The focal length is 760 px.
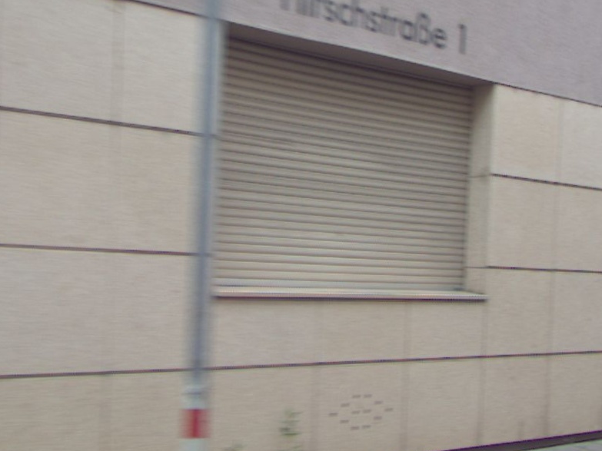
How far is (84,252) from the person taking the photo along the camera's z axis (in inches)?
159

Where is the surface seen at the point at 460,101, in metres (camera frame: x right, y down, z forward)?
(1.22, -0.93, 6.24)

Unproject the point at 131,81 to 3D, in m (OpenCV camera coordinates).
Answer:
(-0.96, -0.78, 4.23)

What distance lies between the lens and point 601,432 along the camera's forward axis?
278 inches

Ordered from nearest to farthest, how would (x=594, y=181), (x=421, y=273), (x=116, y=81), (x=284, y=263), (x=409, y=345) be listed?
(x=116, y=81), (x=284, y=263), (x=409, y=345), (x=421, y=273), (x=594, y=181)

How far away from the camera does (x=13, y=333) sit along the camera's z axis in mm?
3770

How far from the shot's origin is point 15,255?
3.80 meters

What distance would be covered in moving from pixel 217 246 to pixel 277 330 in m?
0.65

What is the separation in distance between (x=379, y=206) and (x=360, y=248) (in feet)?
1.08

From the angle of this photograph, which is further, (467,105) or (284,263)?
(467,105)

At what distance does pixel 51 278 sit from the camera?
3.93 metres

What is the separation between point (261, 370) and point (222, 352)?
0.35 metres

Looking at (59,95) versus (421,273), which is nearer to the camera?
(59,95)

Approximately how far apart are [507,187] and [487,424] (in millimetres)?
1785

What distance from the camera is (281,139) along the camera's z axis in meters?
5.13

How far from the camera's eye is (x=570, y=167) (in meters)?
6.72

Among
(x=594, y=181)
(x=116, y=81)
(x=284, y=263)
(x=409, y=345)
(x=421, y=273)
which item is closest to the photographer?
(x=116, y=81)

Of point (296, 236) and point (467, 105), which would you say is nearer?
point (296, 236)

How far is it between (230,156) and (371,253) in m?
1.39

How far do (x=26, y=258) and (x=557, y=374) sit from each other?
4.64m

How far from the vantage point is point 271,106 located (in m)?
5.09

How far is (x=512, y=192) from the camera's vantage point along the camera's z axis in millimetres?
6252

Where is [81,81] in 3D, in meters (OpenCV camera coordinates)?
(-1.19, -0.75, 4.03)
